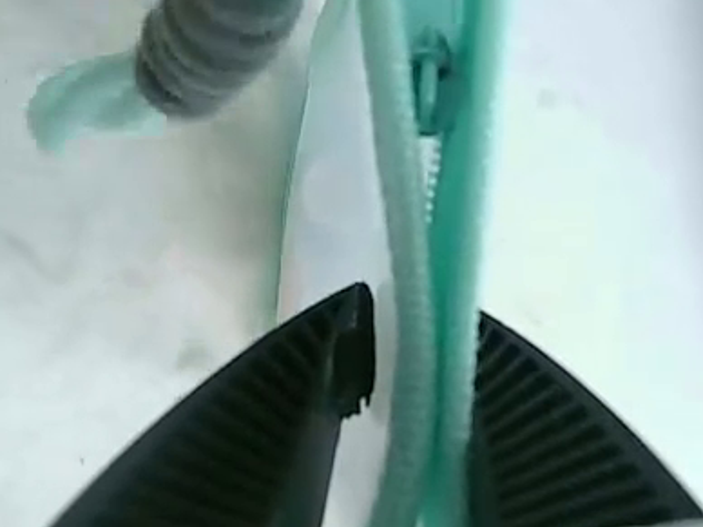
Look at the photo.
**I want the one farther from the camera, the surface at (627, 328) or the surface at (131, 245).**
The surface at (627, 328) is further.

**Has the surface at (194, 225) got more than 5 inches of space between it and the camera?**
yes

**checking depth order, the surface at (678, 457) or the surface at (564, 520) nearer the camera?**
The surface at (564, 520) is the nearer one.

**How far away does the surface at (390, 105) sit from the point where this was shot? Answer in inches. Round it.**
That's 5 inches.

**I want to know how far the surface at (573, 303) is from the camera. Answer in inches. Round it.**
That's 15 inches.

